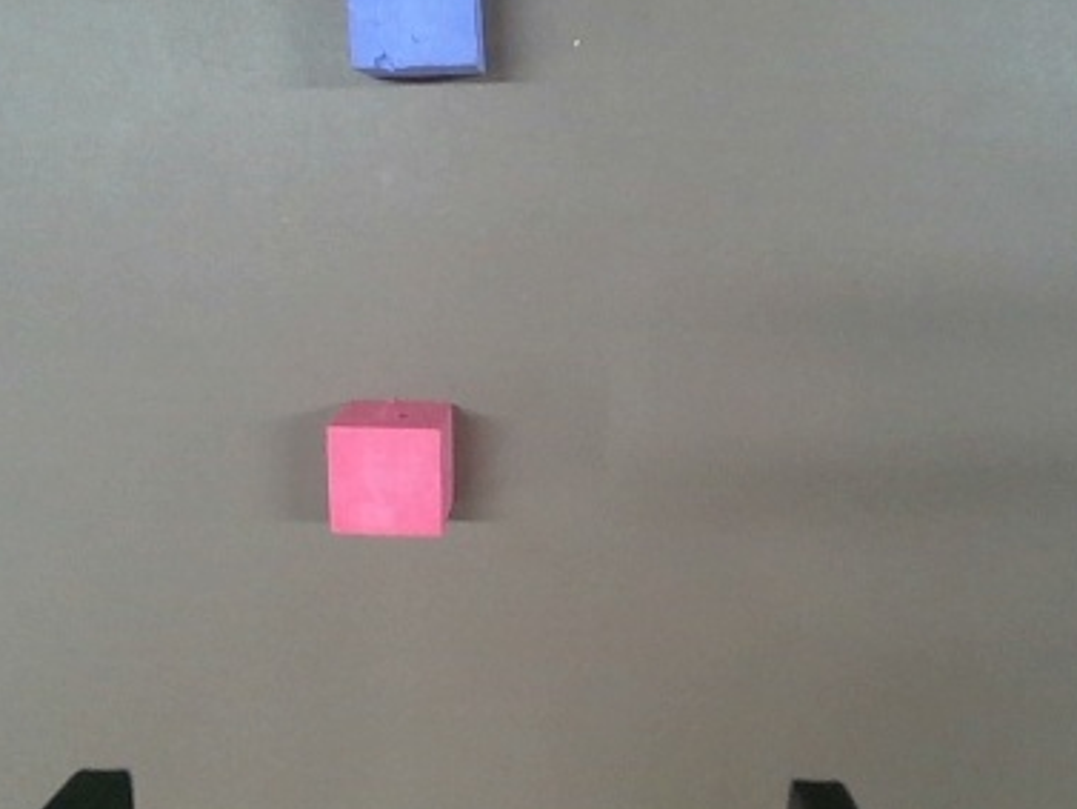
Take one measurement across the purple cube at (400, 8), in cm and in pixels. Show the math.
Physical size ≈ 6.4 cm
Endpoints: (347, 11), (481, 4)
Size in the image = √((481 - 347)² + (11 - 4)²) = 134 px
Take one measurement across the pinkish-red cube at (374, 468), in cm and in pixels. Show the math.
Physical size ≈ 6.7 cm
Endpoints: (327, 468), (455, 468)
Size in the image = 455 - 327 = 128 px
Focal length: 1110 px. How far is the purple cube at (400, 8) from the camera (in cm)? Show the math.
Distance = focal length · physical size / size in the image = 1110 · 6.4 / 134 = 53.0 cm
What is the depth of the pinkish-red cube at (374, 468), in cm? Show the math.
Distance = focal length · physical size / size in the image = 1110 · 6.7 / 128 = 58.1 cm
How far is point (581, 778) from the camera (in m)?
0.68
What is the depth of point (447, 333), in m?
0.62
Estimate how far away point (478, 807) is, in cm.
69.1
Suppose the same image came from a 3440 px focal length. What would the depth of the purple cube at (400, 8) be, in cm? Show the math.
Distance = focal length · physical size / size in the image = 3440 · 6.4 / 134 = 164.3 cm
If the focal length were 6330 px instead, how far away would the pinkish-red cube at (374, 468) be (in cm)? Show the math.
Distance = focal length · physical size / size in the image = 6330 · 6.7 / 128 = 331.3 cm
